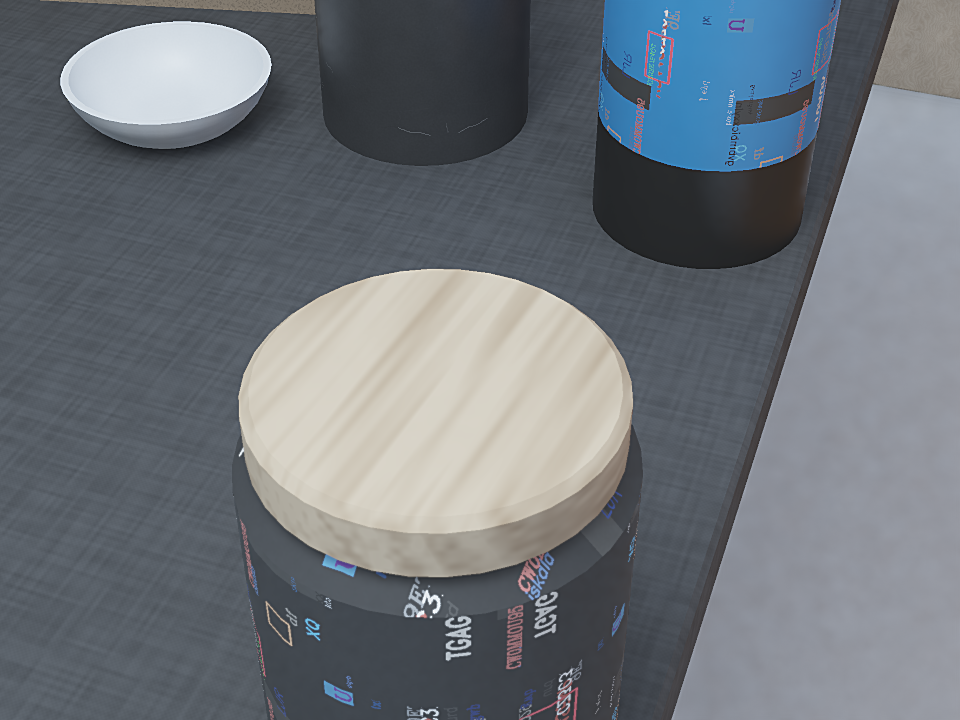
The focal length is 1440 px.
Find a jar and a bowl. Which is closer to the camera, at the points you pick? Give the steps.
Jar: at (438, 504), depth ≈ 24.5 cm
Bowl: at (167, 82), depth ≈ 58.6 cm
Depths: 24.5 < 58.6
Closer to the camera: jar
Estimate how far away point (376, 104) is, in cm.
53.5
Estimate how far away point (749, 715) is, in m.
1.155
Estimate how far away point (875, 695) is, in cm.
117.0
